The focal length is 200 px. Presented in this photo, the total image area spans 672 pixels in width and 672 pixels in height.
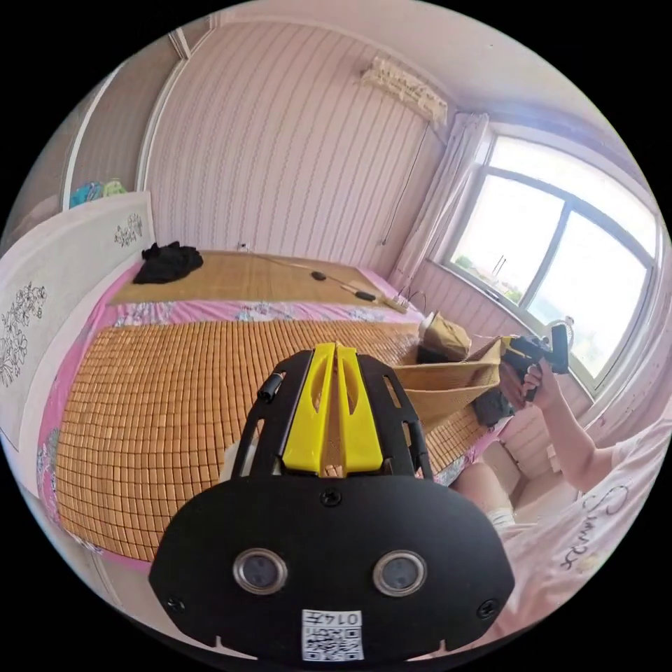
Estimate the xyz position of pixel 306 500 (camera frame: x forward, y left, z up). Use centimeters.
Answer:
(4.5, 0.9, -4.4)

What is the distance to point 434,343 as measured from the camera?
1.049 m

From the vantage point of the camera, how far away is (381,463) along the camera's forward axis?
2.39 inches

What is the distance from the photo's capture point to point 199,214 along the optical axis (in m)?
1.236

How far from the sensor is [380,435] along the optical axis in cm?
6.9

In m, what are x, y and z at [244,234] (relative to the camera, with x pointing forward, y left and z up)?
(1.541, 0.867, 1.000)

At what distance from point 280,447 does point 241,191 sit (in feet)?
6.448

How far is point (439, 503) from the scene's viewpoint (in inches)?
1.66

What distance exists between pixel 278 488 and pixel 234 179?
1.991 metres

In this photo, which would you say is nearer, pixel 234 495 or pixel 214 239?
pixel 234 495

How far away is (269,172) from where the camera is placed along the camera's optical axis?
1.236 meters

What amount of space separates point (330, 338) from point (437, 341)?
1.979ft

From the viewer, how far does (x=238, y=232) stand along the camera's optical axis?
150.4cm

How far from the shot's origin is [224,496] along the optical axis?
1.66 inches

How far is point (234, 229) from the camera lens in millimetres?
1469

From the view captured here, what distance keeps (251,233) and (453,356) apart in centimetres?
190.2

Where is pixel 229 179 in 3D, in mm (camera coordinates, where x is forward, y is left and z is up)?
(1145, 912, 1364)

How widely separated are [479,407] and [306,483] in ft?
3.844

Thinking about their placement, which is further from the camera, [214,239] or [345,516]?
[214,239]

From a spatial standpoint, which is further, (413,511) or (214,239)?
(214,239)

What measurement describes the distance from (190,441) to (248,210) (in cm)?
178.9
